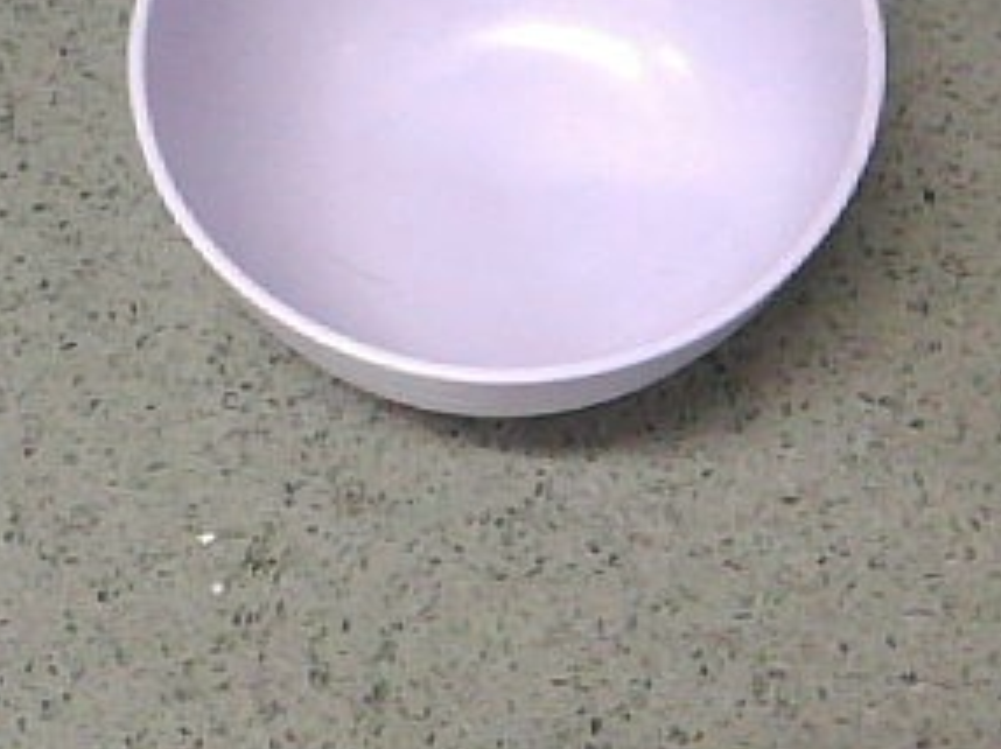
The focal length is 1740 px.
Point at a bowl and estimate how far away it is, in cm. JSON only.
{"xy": [509, 85], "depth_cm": 36.1}
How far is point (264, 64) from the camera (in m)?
0.34
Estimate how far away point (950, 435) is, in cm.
34.6
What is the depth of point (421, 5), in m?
0.36
